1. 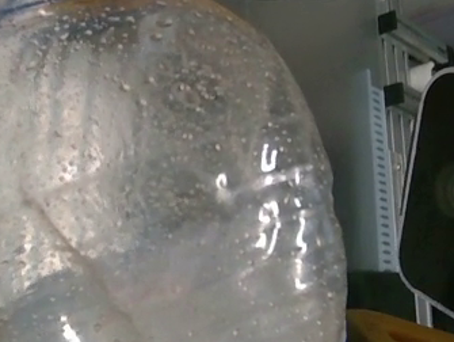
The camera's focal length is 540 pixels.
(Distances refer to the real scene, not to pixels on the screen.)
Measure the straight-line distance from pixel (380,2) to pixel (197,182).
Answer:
Looks like 452 millimetres.
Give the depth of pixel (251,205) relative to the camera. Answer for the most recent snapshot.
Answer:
The depth is 64 millimetres.
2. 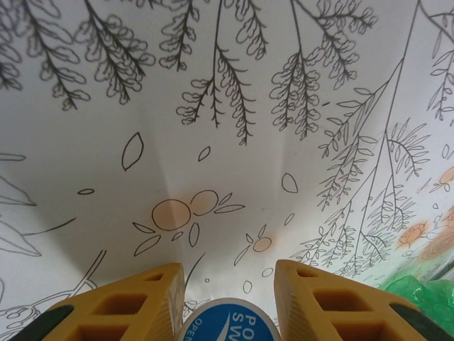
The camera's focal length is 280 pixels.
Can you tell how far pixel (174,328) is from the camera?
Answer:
Approximately 80 millimetres.
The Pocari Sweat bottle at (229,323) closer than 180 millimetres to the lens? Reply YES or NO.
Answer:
YES
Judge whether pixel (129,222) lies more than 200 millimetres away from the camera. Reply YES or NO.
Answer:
NO
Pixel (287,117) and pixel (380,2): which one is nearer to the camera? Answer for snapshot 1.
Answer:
Pixel (287,117) is closest.
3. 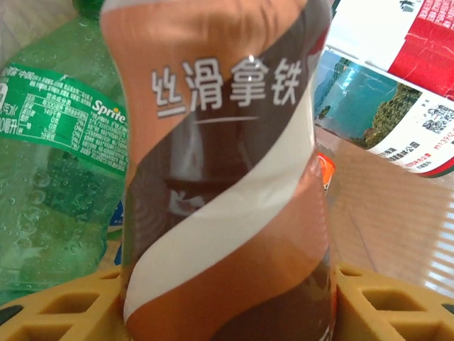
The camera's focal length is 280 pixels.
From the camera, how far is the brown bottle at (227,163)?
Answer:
Its depth is about 58 millimetres.
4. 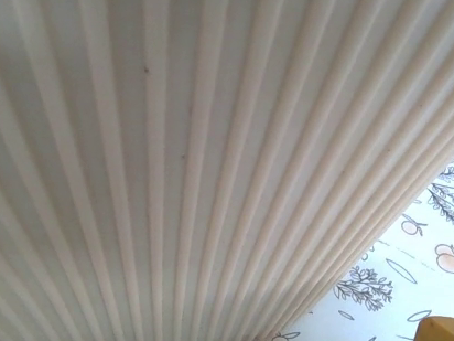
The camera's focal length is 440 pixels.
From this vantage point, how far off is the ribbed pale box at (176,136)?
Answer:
Estimated at 63 millimetres.
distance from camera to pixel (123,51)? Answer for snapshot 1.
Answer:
Looks like 60 millimetres.
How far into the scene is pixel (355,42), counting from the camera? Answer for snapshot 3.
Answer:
Its depth is about 94 millimetres.
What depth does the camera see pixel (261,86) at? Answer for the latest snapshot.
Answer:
I'd estimate 61 millimetres.
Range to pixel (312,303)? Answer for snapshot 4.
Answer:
Estimated at 148 millimetres.
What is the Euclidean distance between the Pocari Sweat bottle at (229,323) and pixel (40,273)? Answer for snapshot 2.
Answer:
Around 57 millimetres.
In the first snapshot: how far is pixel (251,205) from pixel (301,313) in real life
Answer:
It's about 14 millimetres.
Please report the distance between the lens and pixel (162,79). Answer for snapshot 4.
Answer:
It's 55 millimetres away.
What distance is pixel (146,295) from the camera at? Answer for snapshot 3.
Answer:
Pixel (146,295) sits about 60 millimetres away.
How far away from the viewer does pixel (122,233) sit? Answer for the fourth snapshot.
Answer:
Its depth is about 78 millimetres.
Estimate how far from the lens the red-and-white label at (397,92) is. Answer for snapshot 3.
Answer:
That's 94 millimetres.
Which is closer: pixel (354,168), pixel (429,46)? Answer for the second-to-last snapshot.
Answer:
Pixel (429,46) is the nearer one.
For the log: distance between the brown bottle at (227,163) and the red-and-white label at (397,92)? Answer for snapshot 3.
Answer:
~73 millimetres
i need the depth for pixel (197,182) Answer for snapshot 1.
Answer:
Maybe 60 millimetres.
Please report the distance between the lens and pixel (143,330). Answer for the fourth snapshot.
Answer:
Maybe 117 millimetres.
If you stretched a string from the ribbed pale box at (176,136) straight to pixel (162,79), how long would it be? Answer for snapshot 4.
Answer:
That's roughly 11 millimetres.
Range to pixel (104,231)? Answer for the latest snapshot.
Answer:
Roughly 76 millimetres from the viewpoint.
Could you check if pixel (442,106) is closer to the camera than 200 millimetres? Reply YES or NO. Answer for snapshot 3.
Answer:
YES
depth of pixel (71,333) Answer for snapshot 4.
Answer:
The depth is 106 millimetres.
